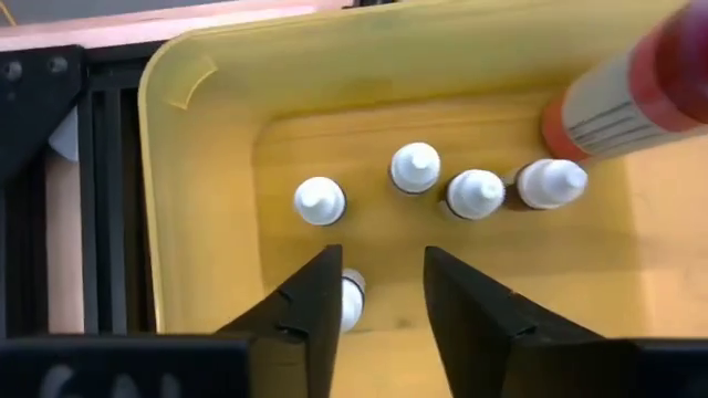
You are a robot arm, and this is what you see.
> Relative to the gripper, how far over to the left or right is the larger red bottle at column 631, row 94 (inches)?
Right 2.8 inches
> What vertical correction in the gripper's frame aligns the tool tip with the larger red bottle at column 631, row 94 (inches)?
Up 1.9 inches
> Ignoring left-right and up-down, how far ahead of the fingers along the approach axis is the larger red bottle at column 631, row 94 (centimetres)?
1.4 centimetres
